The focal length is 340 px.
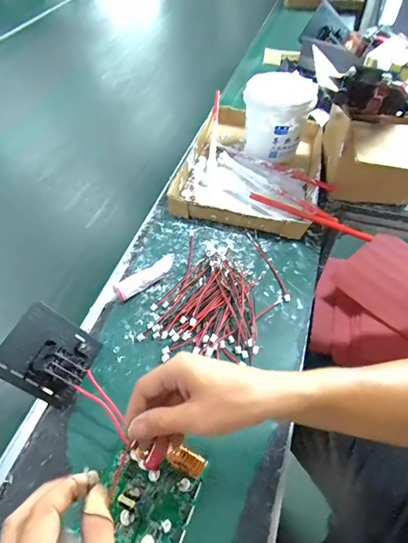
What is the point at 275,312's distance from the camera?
18.10 inches

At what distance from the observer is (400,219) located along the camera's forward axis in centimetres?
58.0

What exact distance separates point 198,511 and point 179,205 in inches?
16.33

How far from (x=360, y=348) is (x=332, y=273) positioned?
24.8 centimetres

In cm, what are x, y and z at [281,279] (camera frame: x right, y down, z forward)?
(11.4, 1.1, 49.3)

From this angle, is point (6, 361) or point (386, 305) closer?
point (6, 361)

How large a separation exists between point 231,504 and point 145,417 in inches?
5.45

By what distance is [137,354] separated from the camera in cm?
42.4

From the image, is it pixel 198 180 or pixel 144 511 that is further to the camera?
pixel 198 180

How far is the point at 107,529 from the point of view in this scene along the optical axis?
0.744 ft

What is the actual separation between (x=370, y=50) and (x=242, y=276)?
2.096 feet

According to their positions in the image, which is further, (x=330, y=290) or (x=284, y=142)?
(x=330, y=290)

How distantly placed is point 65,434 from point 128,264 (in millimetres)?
242

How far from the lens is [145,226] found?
0.57 meters

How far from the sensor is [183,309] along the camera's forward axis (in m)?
0.45

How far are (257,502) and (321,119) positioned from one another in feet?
2.48

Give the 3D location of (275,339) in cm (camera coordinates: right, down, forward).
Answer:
(9.2, 8.8, 43.3)

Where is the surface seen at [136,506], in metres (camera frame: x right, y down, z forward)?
(-0.064, 0.226, 0.322)

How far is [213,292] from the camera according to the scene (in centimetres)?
45.8

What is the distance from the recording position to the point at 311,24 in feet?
2.94

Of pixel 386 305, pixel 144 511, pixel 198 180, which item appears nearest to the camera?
pixel 144 511

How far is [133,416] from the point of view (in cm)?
28.5

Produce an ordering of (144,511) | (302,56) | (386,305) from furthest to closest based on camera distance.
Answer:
1. (386,305)
2. (302,56)
3. (144,511)
